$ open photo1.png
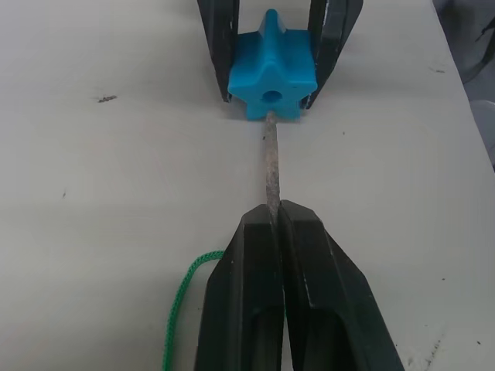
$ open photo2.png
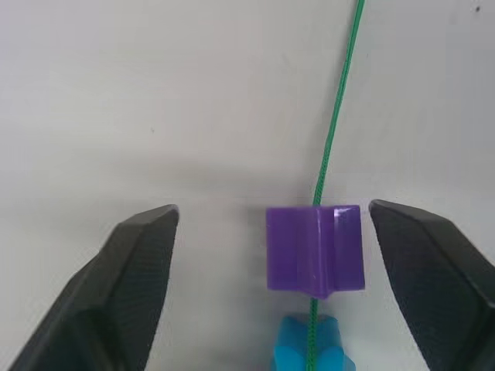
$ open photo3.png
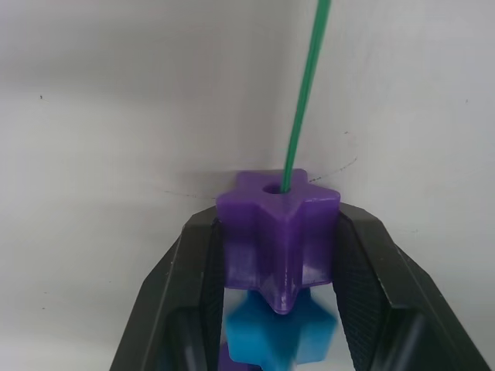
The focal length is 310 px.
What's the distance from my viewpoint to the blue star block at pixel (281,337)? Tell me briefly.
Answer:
8.9 cm or so.
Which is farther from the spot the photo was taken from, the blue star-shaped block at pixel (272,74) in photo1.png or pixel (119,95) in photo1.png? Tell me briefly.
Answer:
Pixel (119,95) in photo1.png, it's more distant.
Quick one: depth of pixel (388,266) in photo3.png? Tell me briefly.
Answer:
Roughly 6.3 cm.
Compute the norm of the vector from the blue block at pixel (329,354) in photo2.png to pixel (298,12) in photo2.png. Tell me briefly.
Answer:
I get 12.4 cm.
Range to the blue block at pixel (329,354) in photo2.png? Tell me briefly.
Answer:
I'd estimate 9.1 cm.
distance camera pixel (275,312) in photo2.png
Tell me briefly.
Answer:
Around 11.1 cm.
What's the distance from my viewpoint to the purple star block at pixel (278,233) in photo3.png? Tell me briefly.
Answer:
Estimated at 7.2 cm.
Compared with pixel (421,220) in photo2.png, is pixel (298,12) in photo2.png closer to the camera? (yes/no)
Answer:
No
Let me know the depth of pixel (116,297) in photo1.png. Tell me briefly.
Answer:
9.4 cm, roughly.
